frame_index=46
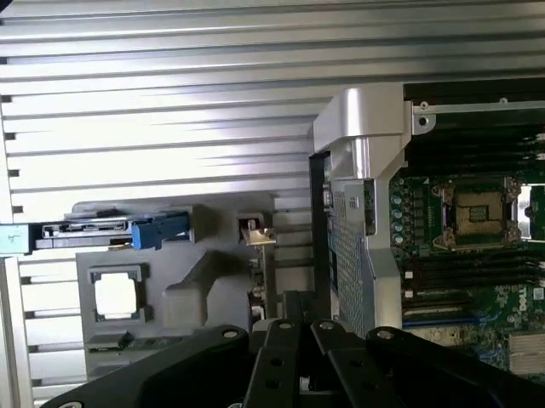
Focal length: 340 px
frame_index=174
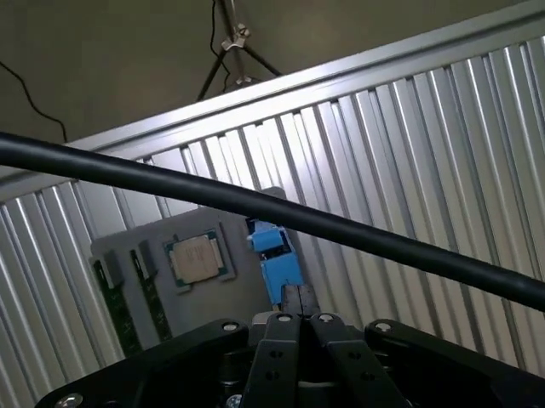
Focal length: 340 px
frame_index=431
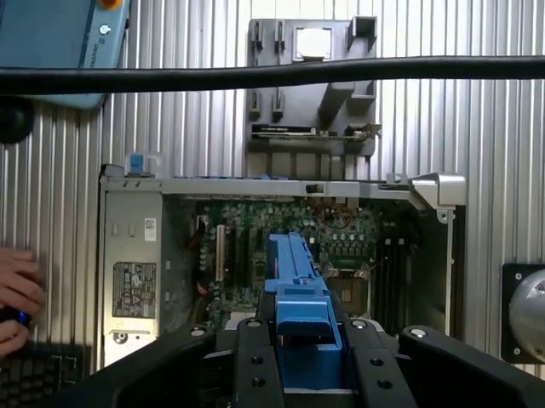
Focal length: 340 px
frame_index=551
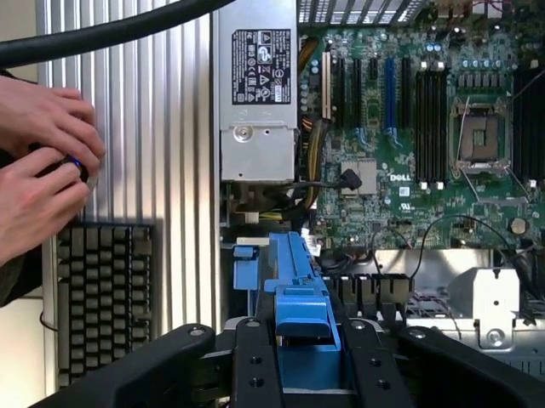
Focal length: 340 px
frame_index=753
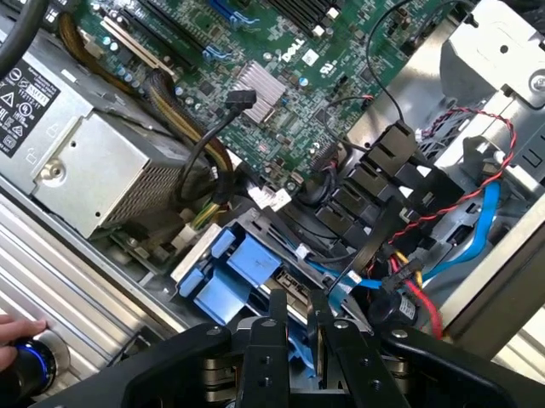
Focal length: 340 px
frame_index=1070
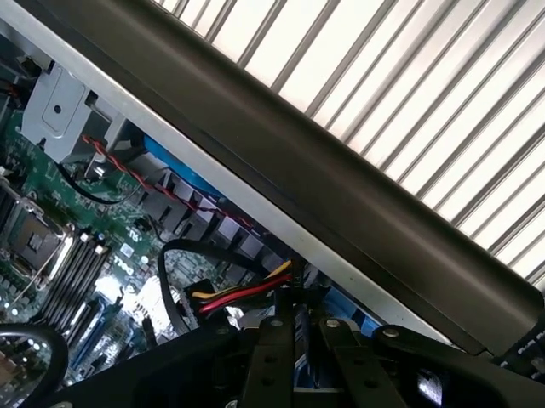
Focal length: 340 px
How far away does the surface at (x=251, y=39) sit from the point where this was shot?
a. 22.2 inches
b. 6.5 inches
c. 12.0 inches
c
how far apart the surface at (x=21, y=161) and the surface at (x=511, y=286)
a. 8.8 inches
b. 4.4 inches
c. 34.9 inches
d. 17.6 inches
d
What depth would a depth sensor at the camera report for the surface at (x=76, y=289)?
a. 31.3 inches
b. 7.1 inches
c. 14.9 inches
c
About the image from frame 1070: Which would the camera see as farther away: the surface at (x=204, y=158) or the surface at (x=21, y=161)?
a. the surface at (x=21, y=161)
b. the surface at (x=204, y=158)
a
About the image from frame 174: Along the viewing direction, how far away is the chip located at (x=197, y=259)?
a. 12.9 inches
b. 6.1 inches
a
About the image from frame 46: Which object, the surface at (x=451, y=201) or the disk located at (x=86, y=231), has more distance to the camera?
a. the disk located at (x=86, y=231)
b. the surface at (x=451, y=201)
b
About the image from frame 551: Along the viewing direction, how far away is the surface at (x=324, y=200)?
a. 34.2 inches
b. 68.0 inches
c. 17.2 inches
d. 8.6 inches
c
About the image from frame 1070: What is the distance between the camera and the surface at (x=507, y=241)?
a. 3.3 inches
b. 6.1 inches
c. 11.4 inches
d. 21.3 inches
c
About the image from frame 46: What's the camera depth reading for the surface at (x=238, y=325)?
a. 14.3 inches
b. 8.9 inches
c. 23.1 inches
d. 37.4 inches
a
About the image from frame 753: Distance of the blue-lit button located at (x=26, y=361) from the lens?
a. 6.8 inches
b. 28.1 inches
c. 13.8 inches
c
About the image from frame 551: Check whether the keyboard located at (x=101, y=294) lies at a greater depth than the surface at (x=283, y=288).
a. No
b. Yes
b
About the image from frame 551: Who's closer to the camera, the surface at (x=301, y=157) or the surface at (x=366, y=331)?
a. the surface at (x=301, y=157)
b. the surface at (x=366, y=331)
b
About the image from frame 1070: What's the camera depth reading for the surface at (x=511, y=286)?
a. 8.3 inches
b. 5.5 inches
b
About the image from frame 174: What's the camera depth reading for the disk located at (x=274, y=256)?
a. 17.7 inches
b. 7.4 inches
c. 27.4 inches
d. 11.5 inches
b
